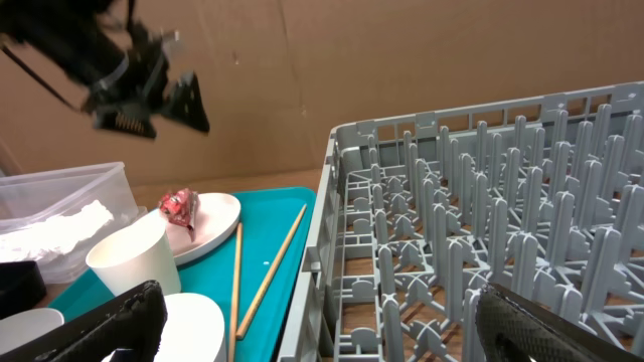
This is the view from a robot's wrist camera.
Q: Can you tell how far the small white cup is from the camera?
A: The small white cup lies at roughly 31.3 cm from the camera.
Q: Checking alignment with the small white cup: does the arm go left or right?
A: To center on the small white cup, the arm must translate left.
